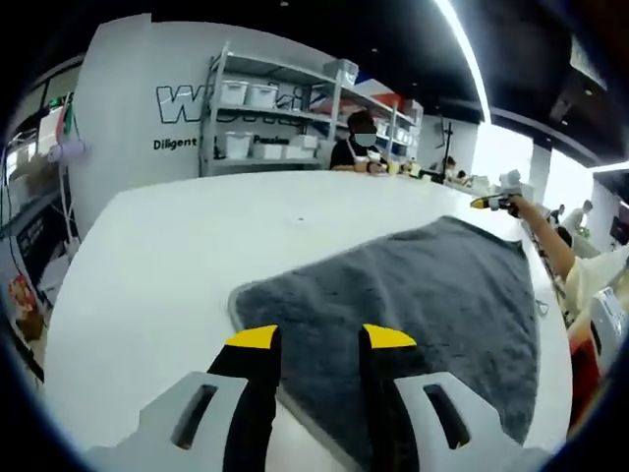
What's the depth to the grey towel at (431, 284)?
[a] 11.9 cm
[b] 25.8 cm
[b]
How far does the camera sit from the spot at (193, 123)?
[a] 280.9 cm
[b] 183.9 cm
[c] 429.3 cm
[b]
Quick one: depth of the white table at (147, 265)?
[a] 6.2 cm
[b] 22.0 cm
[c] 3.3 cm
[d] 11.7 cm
[b]
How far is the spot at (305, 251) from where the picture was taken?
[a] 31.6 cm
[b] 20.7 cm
[a]
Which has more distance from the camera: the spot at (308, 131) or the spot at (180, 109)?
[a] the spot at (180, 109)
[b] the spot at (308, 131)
[b]
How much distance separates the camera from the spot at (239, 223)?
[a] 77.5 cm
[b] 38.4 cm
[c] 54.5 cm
[b]
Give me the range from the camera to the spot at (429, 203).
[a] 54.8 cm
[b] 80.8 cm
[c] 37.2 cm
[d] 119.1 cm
[b]
